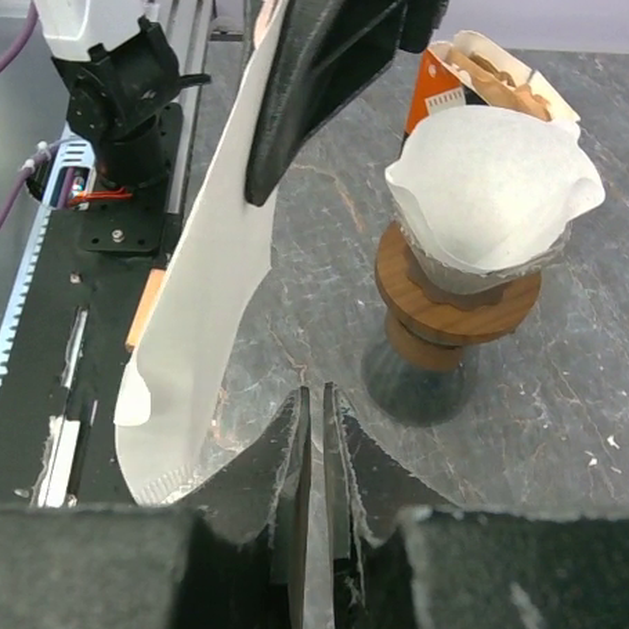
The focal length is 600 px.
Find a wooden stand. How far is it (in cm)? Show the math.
Location: (430, 325)
Opposite edges: (376, 284), (511, 331)
Apparent size = √((511 - 376)² + (331 - 284)²) = 143 px
Real size ≈ 8.1 cm
Distance = focal length · real size / apparent size = 600 · 8.1 / 143 = 34.0 cm
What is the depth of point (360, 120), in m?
0.634
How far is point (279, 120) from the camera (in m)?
0.166
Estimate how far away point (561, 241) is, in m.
0.293
